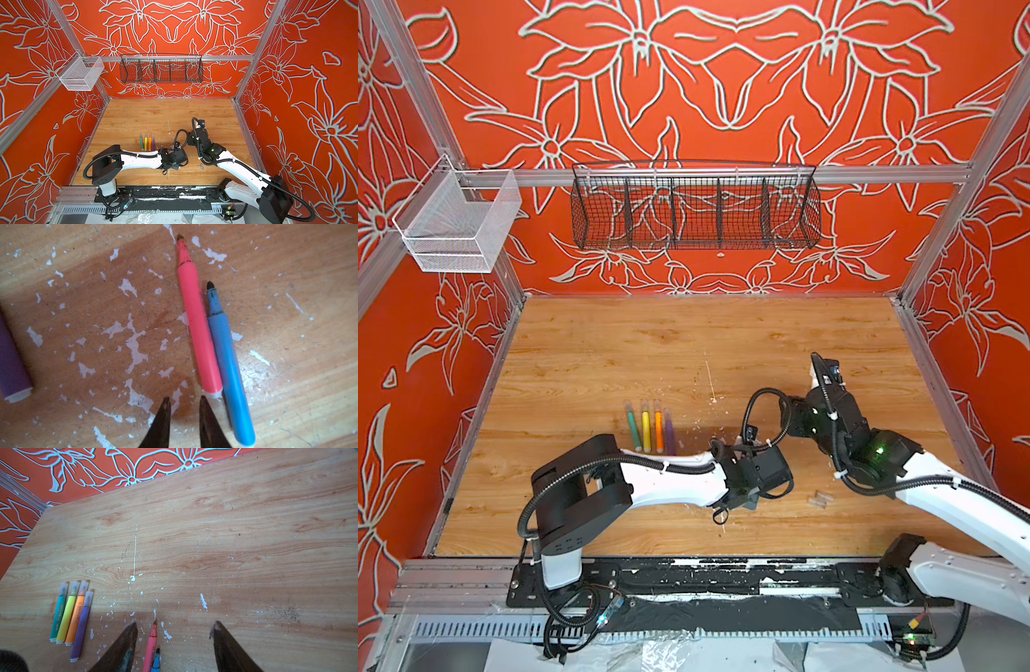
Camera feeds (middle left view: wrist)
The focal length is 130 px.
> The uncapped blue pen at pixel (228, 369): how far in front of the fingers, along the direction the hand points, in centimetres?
1
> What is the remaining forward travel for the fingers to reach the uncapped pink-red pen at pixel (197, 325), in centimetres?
3
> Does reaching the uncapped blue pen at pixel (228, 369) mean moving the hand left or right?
right
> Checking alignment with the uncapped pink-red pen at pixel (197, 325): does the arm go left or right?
right
